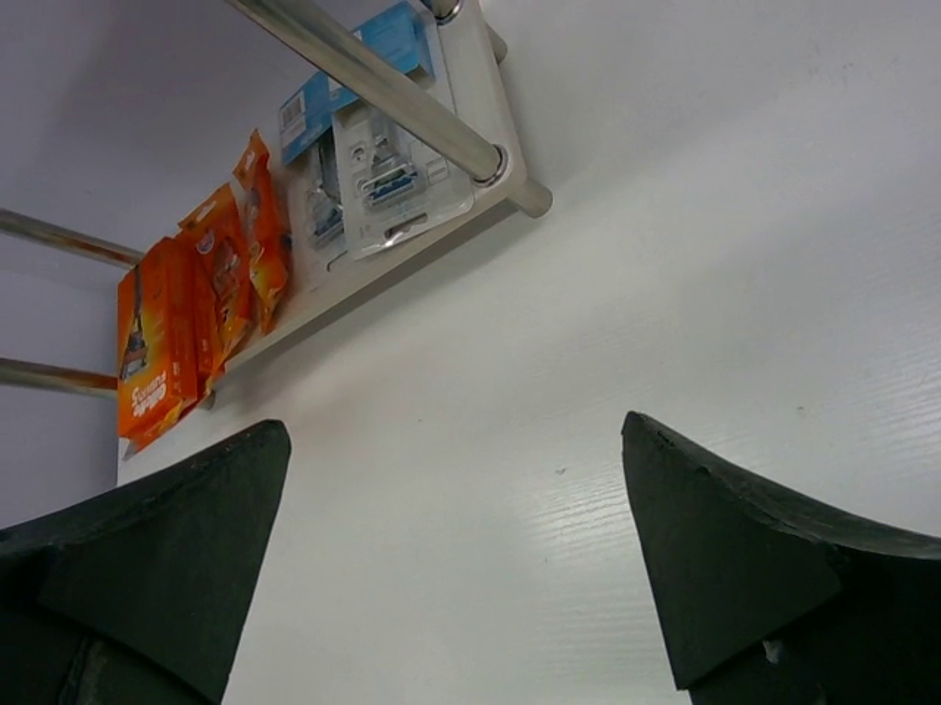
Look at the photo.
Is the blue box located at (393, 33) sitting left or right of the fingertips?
To line up with the blue box located at (393, 33), the gripper must shift left.
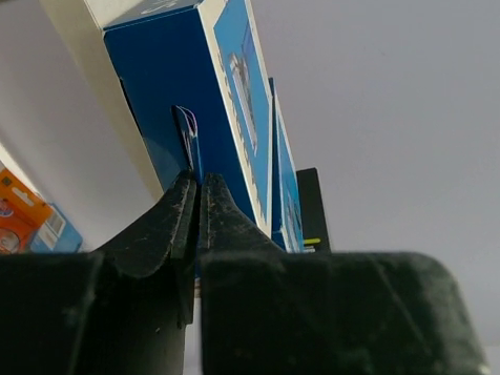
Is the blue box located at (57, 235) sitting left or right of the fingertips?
To line up with the blue box located at (57, 235), the gripper must shift left.
